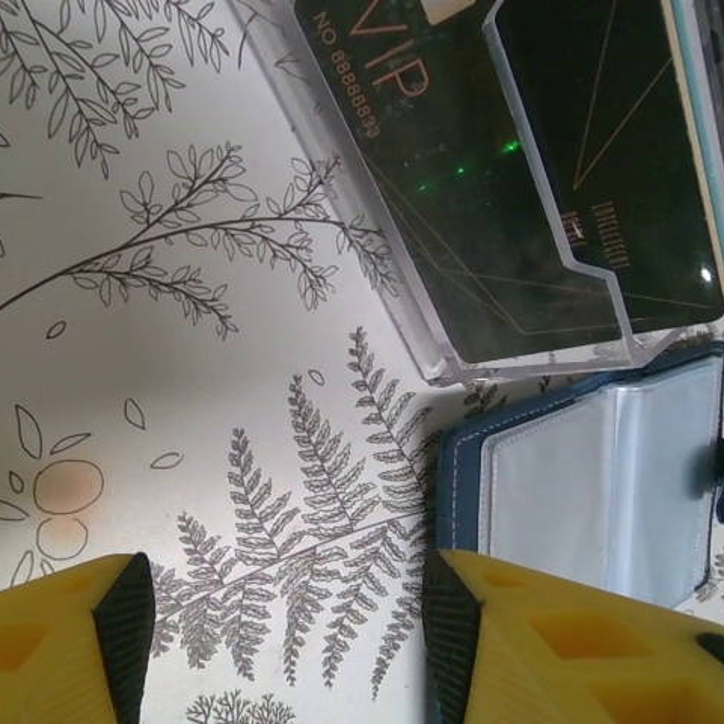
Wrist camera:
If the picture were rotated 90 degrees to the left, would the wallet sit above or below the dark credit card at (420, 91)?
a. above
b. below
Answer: a.
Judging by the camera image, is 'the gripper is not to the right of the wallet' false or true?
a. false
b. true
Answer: b.
